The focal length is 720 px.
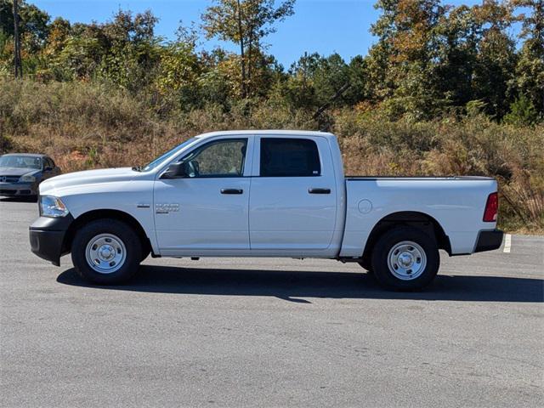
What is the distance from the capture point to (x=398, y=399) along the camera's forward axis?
5.41 meters

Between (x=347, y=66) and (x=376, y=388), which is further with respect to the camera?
(x=347, y=66)

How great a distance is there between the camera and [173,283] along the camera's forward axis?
30.7 ft

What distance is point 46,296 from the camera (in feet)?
27.5

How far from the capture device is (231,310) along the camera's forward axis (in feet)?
26.1

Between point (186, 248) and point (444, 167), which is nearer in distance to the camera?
point (186, 248)

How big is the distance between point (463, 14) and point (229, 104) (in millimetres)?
13911

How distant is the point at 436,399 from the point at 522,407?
0.62m

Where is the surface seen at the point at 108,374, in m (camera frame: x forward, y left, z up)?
(5.73, 1.30, -1.36)

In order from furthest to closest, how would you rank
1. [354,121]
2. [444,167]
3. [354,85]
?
[354,85], [354,121], [444,167]

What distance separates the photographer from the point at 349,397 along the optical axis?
5398 mm

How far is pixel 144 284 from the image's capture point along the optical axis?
923 cm

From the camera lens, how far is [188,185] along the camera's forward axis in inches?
351

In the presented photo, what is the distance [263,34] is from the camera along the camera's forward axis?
33.4 metres

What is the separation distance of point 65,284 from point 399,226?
4.28 metres

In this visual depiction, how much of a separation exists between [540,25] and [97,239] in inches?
1270

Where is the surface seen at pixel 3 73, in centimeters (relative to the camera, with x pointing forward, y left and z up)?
(3716, 1384, 673)

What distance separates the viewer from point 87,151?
28984 mm

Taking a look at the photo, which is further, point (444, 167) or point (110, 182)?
point (444, 167)

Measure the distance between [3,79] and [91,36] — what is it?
654 centimetres

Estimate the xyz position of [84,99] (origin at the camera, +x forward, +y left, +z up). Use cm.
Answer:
(3238, 843, 468)

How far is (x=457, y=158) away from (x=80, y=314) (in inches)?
653

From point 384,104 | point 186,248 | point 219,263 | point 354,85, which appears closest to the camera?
point 186,248
